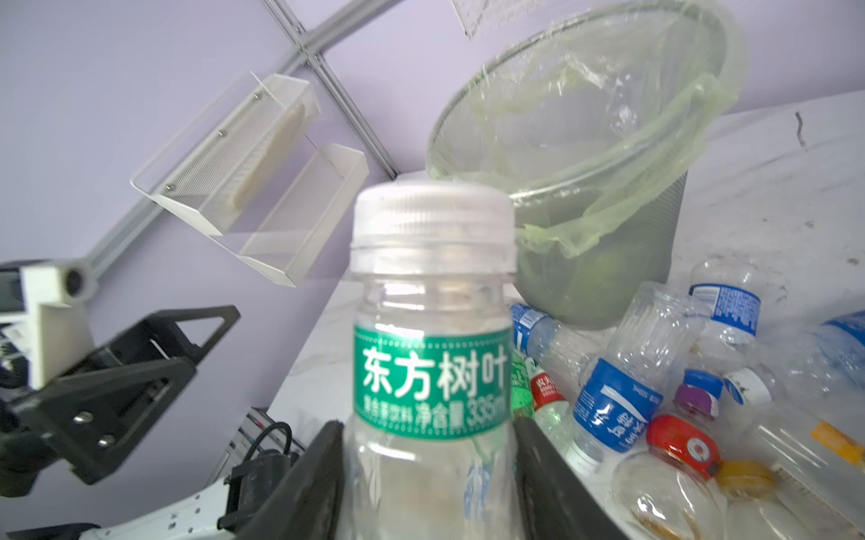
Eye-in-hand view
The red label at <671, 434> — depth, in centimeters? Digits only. 29.2
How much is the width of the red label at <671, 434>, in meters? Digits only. 0.033
